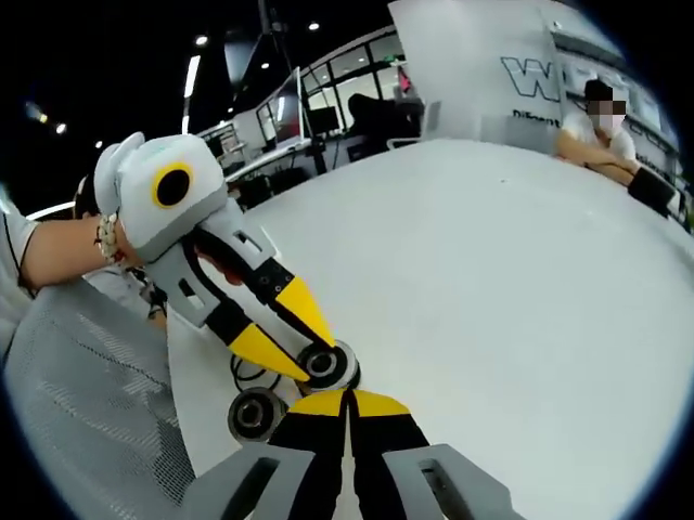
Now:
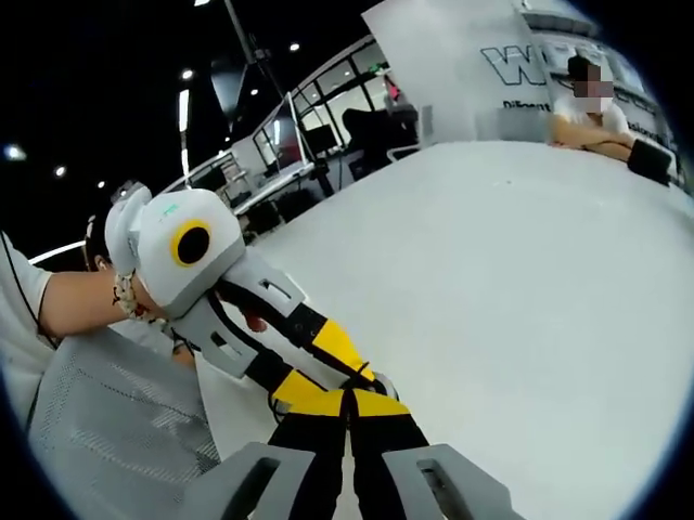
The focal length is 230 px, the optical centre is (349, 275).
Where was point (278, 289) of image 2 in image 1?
[251, 242]
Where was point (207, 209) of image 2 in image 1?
[192, 154]
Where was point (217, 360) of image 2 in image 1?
[182, 308]
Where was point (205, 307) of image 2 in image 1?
[178, 253]
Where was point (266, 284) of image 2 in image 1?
[241, 237]
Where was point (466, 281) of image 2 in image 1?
[449, 265]
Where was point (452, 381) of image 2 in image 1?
[424, 362]
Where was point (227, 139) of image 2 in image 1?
[230, 109]
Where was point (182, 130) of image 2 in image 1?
[187, 96]
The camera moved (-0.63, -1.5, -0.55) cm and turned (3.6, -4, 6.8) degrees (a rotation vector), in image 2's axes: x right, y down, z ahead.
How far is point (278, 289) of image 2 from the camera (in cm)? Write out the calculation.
Same point in image 1: (251, 242)
Lens distortion: too large to triangulate
Depth by eye ≈ 15.4 cm
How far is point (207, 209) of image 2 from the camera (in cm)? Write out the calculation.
Same point in image 1: (192, 154)
Lens distortion: too large to triangulate
Depth by eye ≈ 11.1 cm
